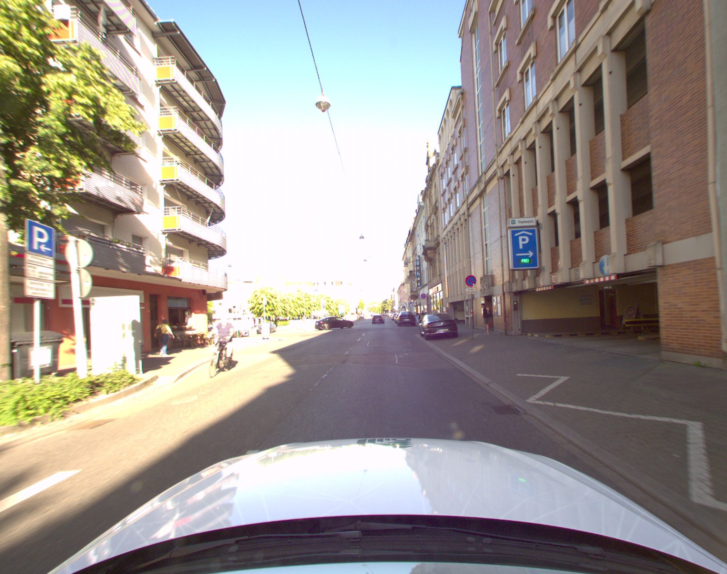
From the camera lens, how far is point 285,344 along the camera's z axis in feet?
66.9

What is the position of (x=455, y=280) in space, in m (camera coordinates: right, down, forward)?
(7.95, -0.49, 28.50)

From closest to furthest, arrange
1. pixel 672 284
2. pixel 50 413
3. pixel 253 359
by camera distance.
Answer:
pixel 50 413 < pixel 672 284 < pixel 253 359

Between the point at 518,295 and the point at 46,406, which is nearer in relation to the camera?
the point at 46,406

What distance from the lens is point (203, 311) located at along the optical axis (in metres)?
23.8

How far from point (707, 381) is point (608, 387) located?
5.00 feet

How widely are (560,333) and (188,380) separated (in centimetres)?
1439

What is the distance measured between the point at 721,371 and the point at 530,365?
3.44m

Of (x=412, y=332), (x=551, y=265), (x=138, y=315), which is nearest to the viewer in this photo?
(x=138, y=315)

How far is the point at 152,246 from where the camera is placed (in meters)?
19.1

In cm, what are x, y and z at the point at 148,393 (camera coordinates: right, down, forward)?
(-507, 252, 802)

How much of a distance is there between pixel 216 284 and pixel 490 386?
20469 mm

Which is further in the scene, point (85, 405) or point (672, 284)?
point (672, 284)

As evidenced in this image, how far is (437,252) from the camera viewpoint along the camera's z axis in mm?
37688

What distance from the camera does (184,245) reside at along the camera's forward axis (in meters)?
22.0

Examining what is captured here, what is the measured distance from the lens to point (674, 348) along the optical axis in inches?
275

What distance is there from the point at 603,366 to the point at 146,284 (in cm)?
2045

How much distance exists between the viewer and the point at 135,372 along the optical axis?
337 inches

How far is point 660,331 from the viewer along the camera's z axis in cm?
726

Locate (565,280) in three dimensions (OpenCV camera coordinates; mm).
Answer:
(6961, -207, 11181)

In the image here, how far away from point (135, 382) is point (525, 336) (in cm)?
1463

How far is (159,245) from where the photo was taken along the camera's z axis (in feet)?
64.2

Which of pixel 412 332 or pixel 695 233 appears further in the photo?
pixel 412 332
